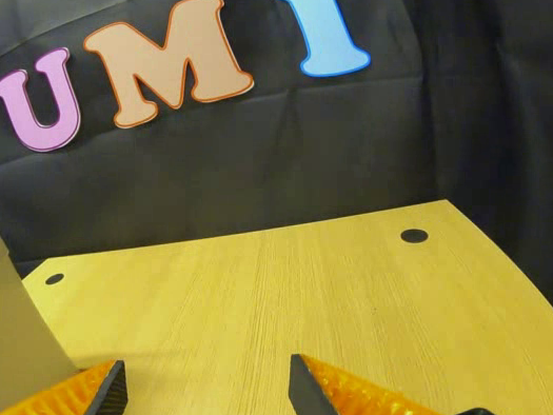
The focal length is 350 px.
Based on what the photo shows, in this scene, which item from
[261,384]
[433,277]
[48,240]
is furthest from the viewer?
[48,240]

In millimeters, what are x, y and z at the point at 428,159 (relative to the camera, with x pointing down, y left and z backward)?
(-133, -360, -756)

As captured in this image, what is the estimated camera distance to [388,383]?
0.323 metres

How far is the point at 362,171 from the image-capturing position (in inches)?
30.42

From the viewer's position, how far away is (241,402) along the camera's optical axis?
32.2cm

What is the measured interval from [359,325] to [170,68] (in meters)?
0.703

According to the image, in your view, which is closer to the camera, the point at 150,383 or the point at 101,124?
the point at 150,383

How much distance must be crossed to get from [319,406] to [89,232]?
924 millimetres

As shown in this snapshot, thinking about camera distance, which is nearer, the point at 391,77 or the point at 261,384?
the point at 261,384

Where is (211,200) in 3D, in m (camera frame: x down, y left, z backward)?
(-0.021, 0.153, -0.814)

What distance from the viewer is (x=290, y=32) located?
2.257ft

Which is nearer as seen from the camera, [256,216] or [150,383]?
[150,383]

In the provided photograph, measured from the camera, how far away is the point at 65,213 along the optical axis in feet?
2.768

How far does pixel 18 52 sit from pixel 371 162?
1.003 meters

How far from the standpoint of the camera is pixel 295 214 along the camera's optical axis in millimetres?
811

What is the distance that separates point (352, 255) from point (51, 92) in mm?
860

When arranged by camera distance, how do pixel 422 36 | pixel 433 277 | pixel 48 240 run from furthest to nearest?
pixel 48 240
pixel 422 36
pixel 433 277

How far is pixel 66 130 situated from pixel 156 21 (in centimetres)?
39.6

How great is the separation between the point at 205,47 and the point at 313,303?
0.639 m

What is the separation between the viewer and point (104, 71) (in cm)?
72.3

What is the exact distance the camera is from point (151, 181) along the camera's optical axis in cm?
80.5

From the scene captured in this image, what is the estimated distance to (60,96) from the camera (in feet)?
2.438

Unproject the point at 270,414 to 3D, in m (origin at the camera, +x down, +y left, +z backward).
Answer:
(0.241, -0.007, -0.303)
